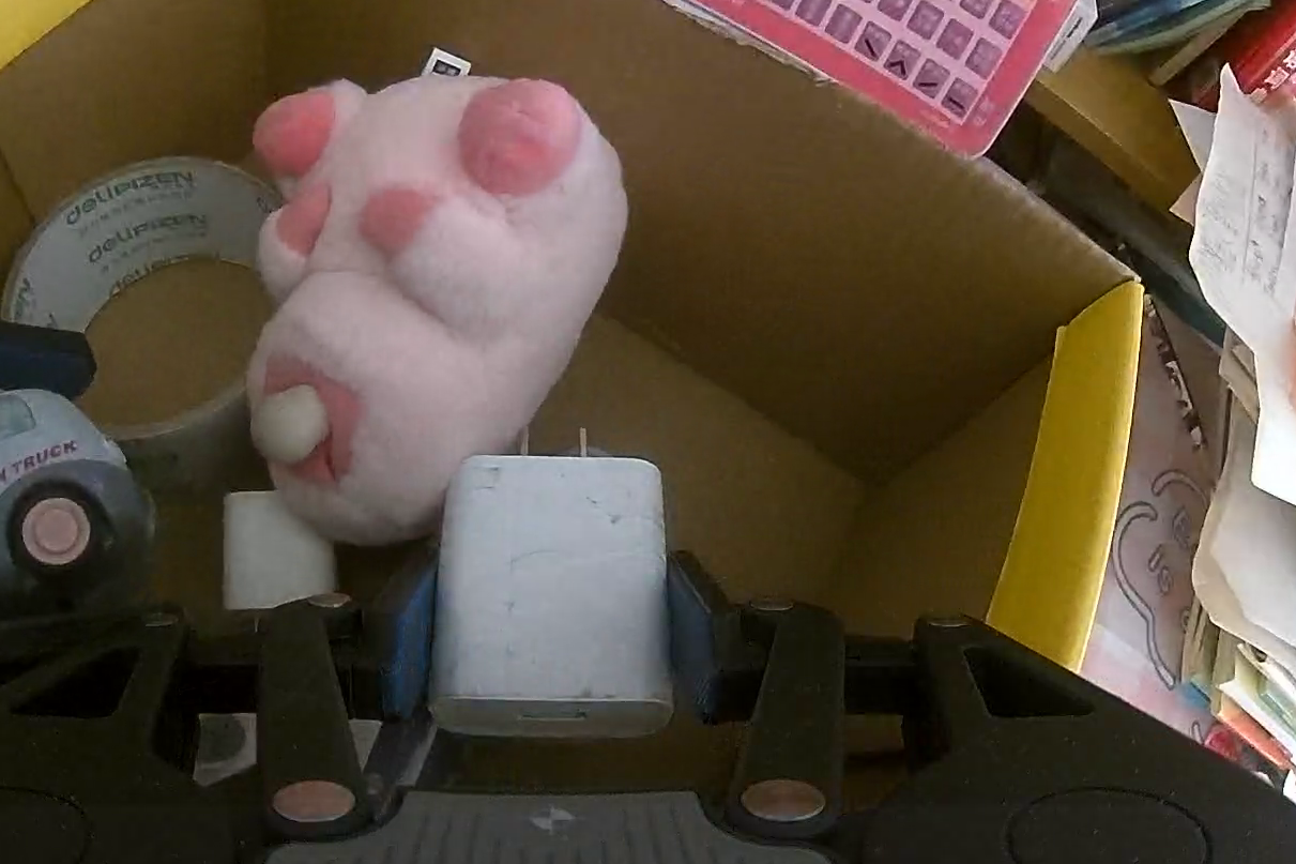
> To tow the grey tape roll further from the centre of the photo, which side of it should the rope be tied to, left or right?
Left.
> Sweeping your eyes across from the left edge, would the pink plush paw be seen after or before the midpoint?
Before.
> A time-of-flight sensor at the camera times light round trips. Which gives the longer round trip: the white charger plug or the grey tape roll?
The grey tape roll.
> If the grey tape roll had to be moved to sit on the centre marker, should it go left or right?
Right.
> Suppose someone insists the white charger plug is not closer to the camera than the grey tape roll. Are they right or wrong?
Wrong.
> Along the camera's left-right direction, which way would the small white cylinder seen at (x=275, y=550) have to move to get farther from the white charger plug: left or right?
Left.
